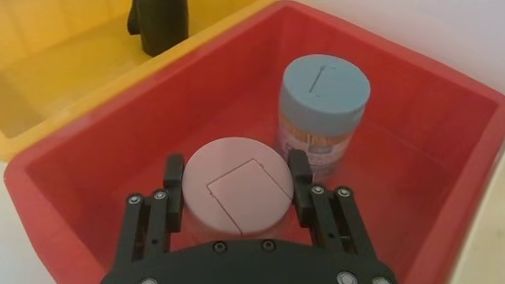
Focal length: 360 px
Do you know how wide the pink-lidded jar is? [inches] 1.9 inches
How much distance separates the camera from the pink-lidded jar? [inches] 6.1 inches
